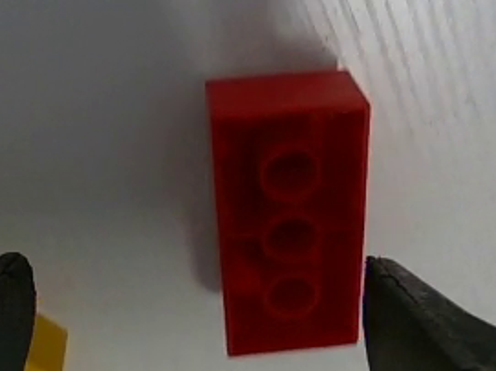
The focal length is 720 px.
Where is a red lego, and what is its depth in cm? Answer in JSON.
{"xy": [290, 132], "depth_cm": 14.3}
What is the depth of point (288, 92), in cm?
14.9
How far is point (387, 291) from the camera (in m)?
0.125
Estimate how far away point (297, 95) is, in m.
0.146
